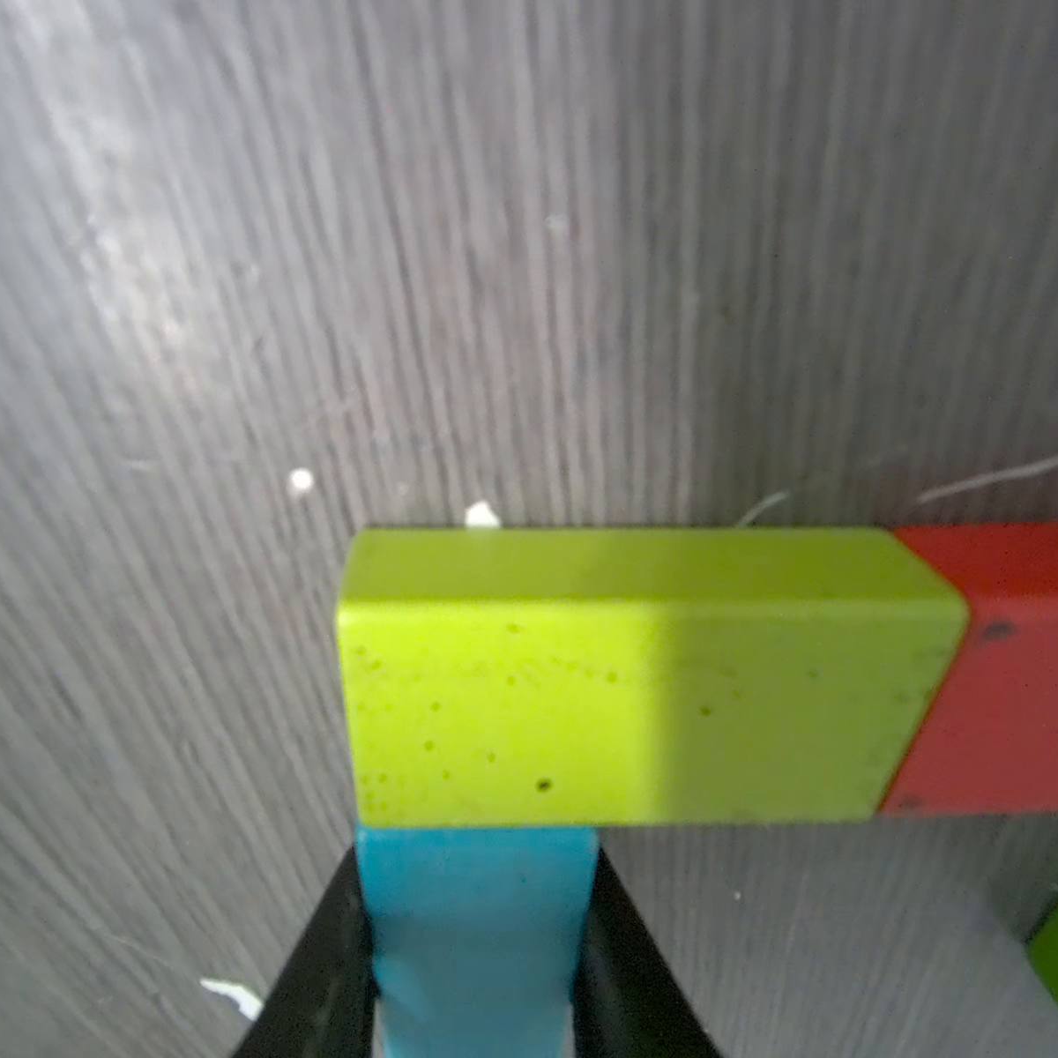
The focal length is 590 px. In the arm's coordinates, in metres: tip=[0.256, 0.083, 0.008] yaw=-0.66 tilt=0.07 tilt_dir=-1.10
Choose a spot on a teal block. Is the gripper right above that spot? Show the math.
Teal block: pixel (477, 954)
Where the gripper would land: (485, 871)
Gap right in the image ≈ -0.002 m
Gap up in the image ≈ 0.006 m (measured parallel to the ground, though from here the point appears below the landing spot)
Image right, in the arm's axes = (cos(yaw), sin(yaw)) = (cos(-0.66), sin(-0.66)) = (0.790, -0.613)
Image up, in the arm's axes = (-sin(yaw), cos(yaw)) = (0.613, 0.790)
Move = gap right · image right + gap up · image up = -0.002 · (0.790, -0.613) + 0.006 · (0.613, 0.790) = (0.002, 0.006) m
New position = tip + move = (0.256, 0.083) + (0.002, 0.006) = (0.258, 0.089) m
Distance to move = √(0.002² + 0.006²) = 0.006 m
Lined up (within 0.02 m)? 0.006 < 0.02, so yes
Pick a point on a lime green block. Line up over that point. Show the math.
Lime green block: pixel (629, 679)
Where the gripper would land: (485, 871)
Gap right in the image ≈ 0.012 m
Gap up in the image ≈ 0.051 m
Image right, in the arm's axes = (cos(yaw), sin(yaw)) = (cos(-0.66), sin(-0.66)) = (0.790, -0.613)
Image up, in the arm's axes = (-sin(yaw), cos(yaw)) = (0.613, 0.790)
Move = gap right · image right + gap up · image up = 0.012 · (0.790, -0.613) + 0.051 · (0.613, 0.790) = (0.041, 0.033) m
New position = tip + move = (0.256, 0.083) + (0.041, 0.033) = (0.297, 0.116) m
Distance to move = √(0.041² + 0.033²) = 0.053 m
Lined up already (within 0.02 m)? 0.053 ≥ 0.02, so no
